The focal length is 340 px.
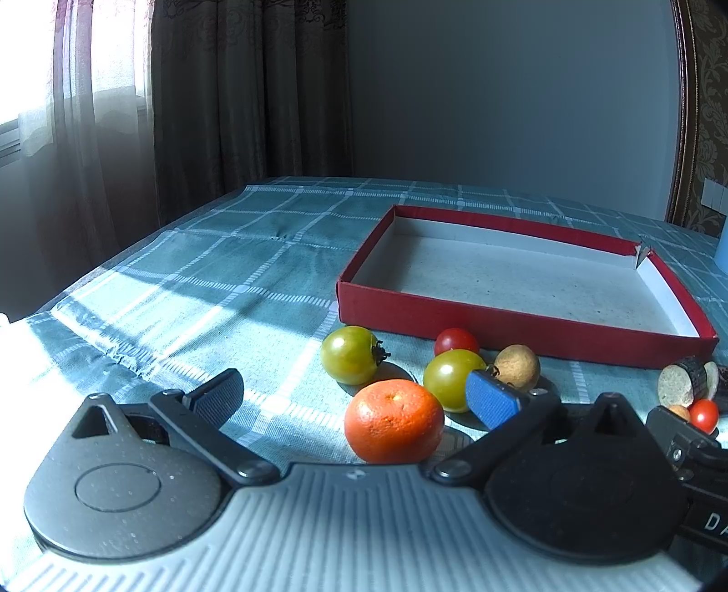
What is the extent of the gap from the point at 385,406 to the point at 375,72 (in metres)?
1.327

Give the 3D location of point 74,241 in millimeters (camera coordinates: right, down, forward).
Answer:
(-630, -109, 560)

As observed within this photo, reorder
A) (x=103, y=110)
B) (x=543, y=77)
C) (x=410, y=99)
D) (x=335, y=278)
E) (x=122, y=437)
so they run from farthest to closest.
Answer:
(x=410, y=99), (x=543, y=77), (x=103, y=110), (x=335, y=278), (x=122, y=437)

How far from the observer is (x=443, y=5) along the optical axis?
0.871 metres

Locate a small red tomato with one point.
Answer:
(456, 342)

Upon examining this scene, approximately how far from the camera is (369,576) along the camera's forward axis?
0.035 metres

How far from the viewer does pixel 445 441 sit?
6.04 inches

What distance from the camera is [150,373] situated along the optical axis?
0.189m

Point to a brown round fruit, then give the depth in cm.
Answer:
(517, 367), 16.9 cm

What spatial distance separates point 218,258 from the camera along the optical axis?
0.344m

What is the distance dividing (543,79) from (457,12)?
0.394 metres

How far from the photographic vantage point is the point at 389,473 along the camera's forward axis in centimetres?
6.0

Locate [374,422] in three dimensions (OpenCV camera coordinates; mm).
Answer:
(8, 54, 132)

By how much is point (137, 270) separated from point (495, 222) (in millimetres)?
406

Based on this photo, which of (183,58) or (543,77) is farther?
(543,77)

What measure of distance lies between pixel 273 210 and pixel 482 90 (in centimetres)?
94.2

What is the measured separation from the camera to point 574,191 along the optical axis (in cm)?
96.7

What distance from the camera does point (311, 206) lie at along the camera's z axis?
1.608 ft

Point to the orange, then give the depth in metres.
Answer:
[394,427], 0.129 metres

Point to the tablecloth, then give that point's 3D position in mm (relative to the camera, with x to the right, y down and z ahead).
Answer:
(191, 292), at (-149, 2, 282)
